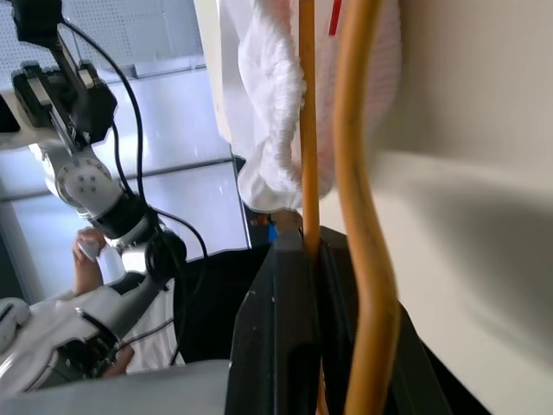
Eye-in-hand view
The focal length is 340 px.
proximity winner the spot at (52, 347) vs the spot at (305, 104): the spot at (305, 104)
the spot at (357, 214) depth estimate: 2.4 inches
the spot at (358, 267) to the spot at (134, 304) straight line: 15.5 inches
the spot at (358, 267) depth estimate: 2.4 inches
